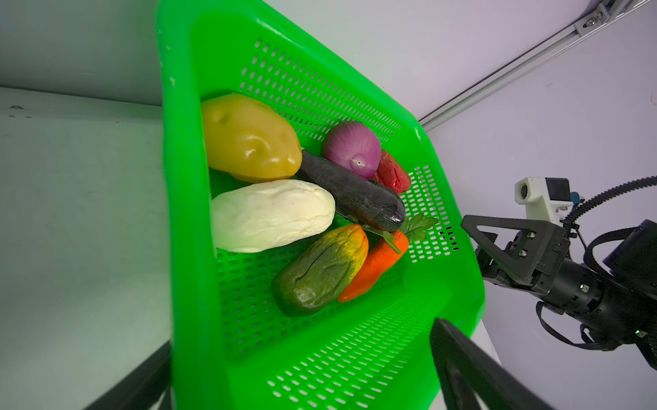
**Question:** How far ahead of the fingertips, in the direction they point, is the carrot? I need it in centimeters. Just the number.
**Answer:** 15.7

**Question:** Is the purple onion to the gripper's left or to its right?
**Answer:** right

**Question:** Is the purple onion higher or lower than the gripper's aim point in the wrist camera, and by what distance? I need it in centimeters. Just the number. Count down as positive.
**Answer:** -2.5

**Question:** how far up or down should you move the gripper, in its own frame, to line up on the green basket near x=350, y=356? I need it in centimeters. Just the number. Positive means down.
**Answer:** 9.4

